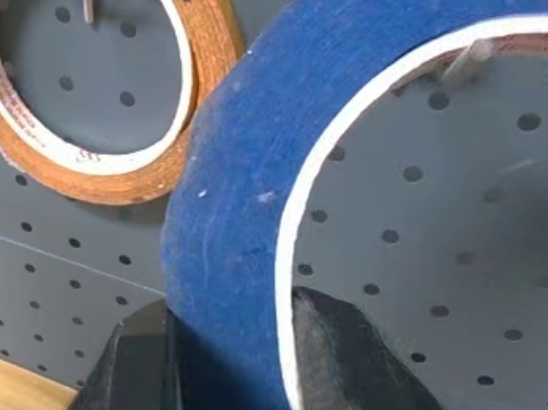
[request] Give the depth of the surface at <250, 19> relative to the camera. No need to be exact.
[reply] approximately 19cm
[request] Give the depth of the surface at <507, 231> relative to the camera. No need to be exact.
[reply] approximately 22cm
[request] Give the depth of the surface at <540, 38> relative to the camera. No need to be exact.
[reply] approximately 10cm
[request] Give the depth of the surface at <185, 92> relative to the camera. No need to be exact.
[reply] approximately 20cm
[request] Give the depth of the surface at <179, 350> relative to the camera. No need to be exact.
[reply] approximately 9cm
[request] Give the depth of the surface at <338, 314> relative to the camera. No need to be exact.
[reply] approximately 9cm
